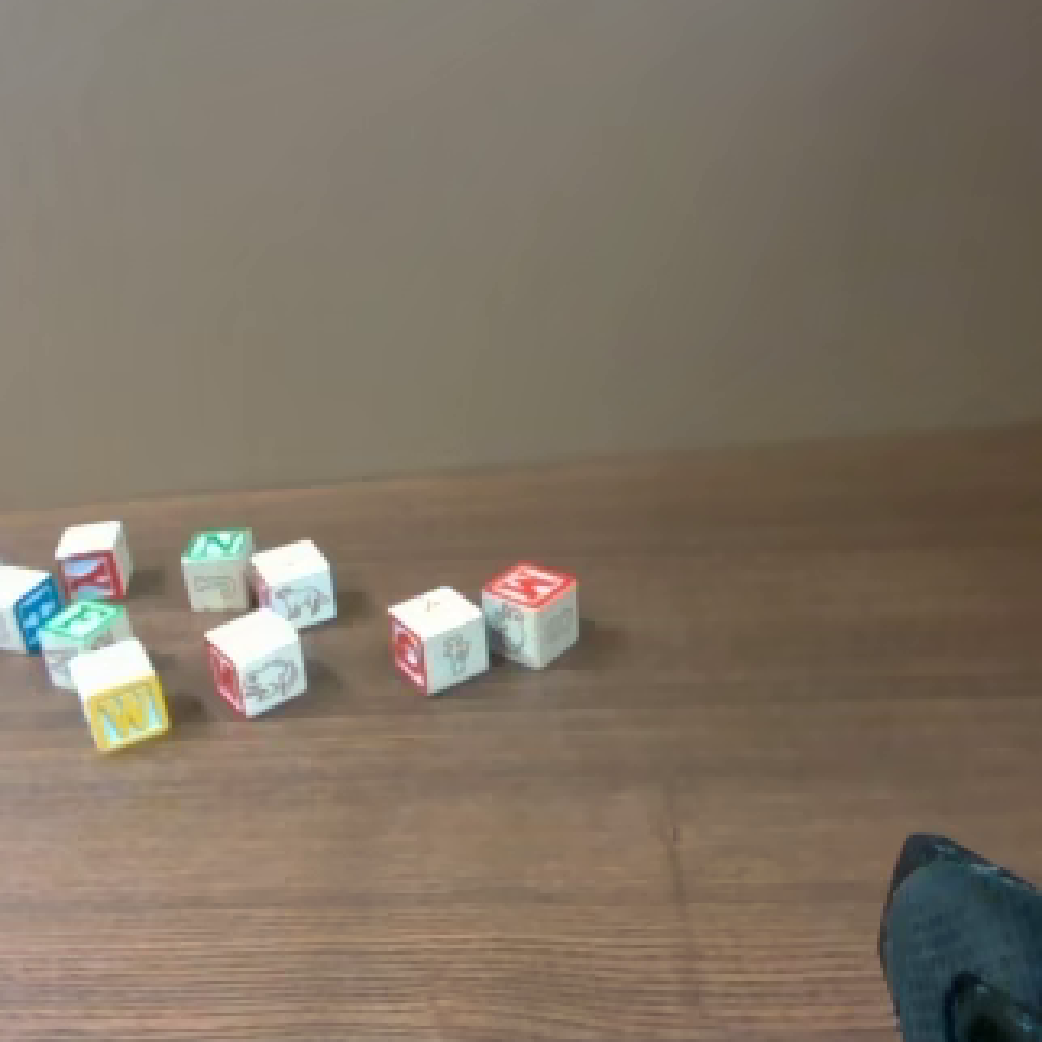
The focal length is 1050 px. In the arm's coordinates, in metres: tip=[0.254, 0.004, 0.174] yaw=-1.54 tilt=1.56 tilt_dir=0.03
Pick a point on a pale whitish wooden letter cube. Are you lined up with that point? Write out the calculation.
Pale whitish wooden letter cube: pixel (441, 645)
Going straight down, the gripper lands: below the picture
Error right in the picture ≈ 0.006 m
Error up in the picture ≈ 0.291 m
Picture right, in the arm's axes = (cos(yaw), sin(yaw)) = (cos(-1.54), sin(-1.54)) = (0.031, -1.000)
Picture up, in the arm's axes = (-sin(yaw), cos(yaw)) = (1.000, 0.031)
Move = error right · picture right + error up · picture up = 0.006 · (0.031, -1.000) + 0.291 · (1.000, 0.031) = (0.291, 0.003) m
New position = tip + move = (0.254, 0.004) + (0.291, 0.003) = (0.545, 0.007) m
Length of the move = √(0.291² + 0.003²) = 0.291 m
Lined up (within 0.02 m)? 0.291 ≥ 0.02, so no
